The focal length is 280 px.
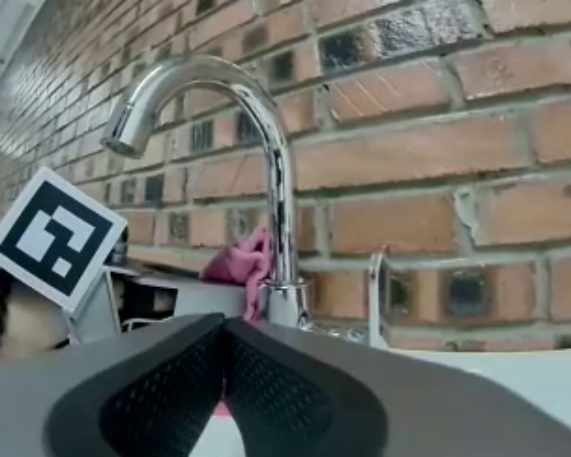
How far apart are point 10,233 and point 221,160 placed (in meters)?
0.254

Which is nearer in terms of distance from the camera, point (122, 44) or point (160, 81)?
point (160, 81)

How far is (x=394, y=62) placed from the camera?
24.5 cm

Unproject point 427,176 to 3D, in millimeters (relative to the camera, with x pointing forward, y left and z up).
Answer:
(239, -125, 41)

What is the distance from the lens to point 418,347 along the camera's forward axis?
243 millimetres

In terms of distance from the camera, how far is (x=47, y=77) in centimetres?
74.6

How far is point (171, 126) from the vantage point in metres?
0.385

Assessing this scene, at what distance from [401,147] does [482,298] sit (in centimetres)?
14.6

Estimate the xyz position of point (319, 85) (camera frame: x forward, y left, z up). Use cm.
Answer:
(28.1, -4.1, 15.1)

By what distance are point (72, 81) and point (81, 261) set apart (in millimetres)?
815

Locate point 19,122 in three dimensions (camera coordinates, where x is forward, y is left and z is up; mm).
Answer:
(910, 1250, 463)

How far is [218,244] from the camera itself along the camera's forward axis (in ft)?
1.116

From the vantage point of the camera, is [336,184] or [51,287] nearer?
[51,287]

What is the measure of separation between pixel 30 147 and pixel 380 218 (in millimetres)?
1179

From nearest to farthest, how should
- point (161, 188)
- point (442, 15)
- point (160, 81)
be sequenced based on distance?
point (160, 81)
point (442, 15)
point (161, 188)

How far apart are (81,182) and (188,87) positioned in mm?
551

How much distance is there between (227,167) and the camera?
1.098 feet

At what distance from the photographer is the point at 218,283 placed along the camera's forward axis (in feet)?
0.718

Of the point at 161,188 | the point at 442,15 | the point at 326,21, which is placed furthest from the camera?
the point at 161,188

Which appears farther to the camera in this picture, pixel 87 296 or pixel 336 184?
pixel 336 184

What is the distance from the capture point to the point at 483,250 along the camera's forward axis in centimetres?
22.0

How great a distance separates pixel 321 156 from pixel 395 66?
11.6cm

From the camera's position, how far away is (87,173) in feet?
1.667
